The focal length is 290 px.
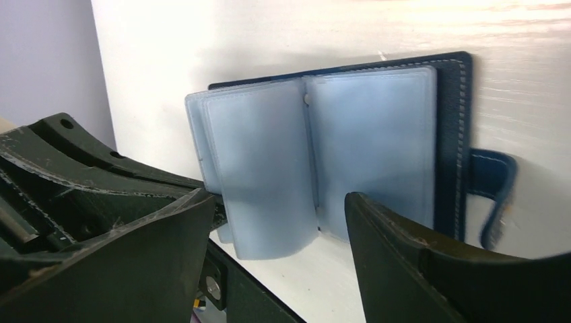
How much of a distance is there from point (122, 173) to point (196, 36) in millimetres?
147

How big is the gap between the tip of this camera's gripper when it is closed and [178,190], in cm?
6.1

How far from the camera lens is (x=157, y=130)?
368 mm

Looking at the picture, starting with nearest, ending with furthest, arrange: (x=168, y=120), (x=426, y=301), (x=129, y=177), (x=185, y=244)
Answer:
(x=426, y=301), (x=185, y=244), (x=129, y=177), (x=168, y=120)

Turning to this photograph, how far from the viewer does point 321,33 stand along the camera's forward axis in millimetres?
167

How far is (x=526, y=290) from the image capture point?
0.044 meters

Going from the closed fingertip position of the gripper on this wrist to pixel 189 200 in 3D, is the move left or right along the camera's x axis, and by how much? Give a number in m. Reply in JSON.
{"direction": "left", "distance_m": 0.037}

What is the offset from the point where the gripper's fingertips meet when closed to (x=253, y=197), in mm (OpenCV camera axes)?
(-13, 2, 6)

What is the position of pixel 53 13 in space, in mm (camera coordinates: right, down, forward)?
(-351, -224, 439)

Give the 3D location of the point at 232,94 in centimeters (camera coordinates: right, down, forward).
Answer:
(-2.4, -3.2, 13.9)

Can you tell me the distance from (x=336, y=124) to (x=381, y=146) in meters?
0.027

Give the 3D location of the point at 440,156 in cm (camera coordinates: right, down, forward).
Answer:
(7.3, -0.2, 13.5)

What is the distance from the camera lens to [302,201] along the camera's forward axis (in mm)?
169

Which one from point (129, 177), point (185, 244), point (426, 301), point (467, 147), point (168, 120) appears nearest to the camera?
point (426, 301)

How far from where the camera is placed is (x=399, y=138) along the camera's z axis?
0.139m

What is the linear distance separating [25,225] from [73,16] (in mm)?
458

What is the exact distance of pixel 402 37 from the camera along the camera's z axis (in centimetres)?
13.7

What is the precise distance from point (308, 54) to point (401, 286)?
0.141 m

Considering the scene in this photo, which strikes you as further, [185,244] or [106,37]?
[106,37]

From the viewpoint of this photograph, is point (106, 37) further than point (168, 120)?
Yes

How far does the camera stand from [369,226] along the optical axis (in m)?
0.108

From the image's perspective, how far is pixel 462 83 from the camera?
12.2 cm

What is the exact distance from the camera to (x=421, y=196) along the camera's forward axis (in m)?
0.141

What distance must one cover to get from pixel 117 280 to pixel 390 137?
0.408 feet

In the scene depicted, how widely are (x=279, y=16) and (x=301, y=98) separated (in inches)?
2.55

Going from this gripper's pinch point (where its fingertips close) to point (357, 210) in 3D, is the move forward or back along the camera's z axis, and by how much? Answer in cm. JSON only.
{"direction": "back", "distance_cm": 2.6}

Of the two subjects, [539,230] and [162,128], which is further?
[162,128]
